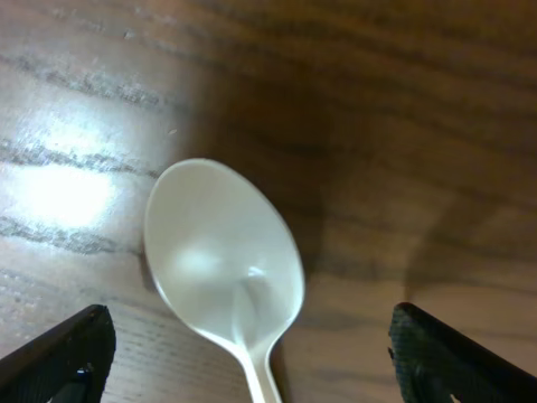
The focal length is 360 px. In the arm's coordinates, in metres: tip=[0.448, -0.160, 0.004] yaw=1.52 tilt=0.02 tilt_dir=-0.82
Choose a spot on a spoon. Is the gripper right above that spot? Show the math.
Spoon: at (222, 251)
Going straight down, the gripper lands at: (245, 310)
Error right in the image ≈ -0.006 m
Error up in the image ≈ 0.019 m
Image right, in the arm's axes = (cos(yaw), sin(yaw)) = (cos(1.52), sin(1.52)) = (0.051, 0.999)
Image up, in the arm's axes = (-sin(yaw), cos(yaw)) = (-0.999, 0.051)
Move = error right × image right + error up × image up = -0.006 × (0.051, 0.999) + 0.019 × (-0.999, 0.051) = (-0.019, -0.005) m
Target = tip + move = (0.448, -0.160) + (-0.019, -0.005) = (0.429, -0.165) m
Length of the move = √((-0.019)² + (-0.005)²) = 0.01965 m
Lined up (within 0.02 m)? 0.01965 < 0.02, so yes
